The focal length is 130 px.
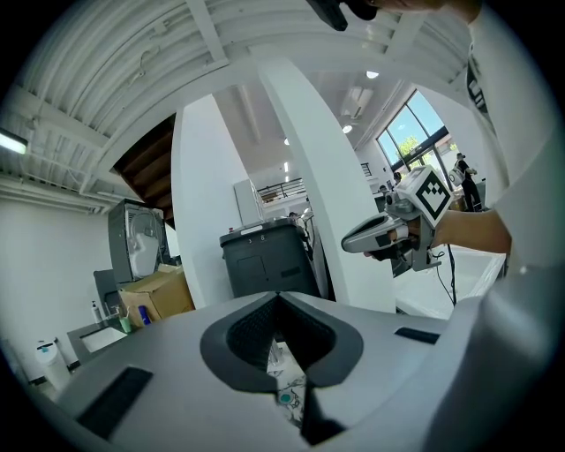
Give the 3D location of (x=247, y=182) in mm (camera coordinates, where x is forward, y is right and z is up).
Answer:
(1967, -508, 677)

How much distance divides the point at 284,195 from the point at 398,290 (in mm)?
5434

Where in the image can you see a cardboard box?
(159, 295)

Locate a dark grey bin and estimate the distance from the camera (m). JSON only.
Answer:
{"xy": [269, 260], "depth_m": 0.771}

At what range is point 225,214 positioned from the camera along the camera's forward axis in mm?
1413

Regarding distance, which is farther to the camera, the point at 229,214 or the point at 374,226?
the point at 229,214

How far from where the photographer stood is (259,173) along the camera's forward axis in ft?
18.417

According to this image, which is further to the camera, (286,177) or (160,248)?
(286,177)

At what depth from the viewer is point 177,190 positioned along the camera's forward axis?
77.0 cm

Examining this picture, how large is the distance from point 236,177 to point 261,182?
3568mm

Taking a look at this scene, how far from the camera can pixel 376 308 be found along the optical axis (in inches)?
16.37

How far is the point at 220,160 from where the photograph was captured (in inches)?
65.09

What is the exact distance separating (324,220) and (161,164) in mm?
2142

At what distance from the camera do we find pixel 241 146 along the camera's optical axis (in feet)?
15.668

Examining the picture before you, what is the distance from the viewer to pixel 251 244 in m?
0.786

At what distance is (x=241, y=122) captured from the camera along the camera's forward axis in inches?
156.77

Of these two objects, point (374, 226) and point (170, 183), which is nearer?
point (374, 226)

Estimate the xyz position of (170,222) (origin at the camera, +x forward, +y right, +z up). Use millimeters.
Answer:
(2134, -2104, 78)

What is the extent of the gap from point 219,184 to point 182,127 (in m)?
0.724
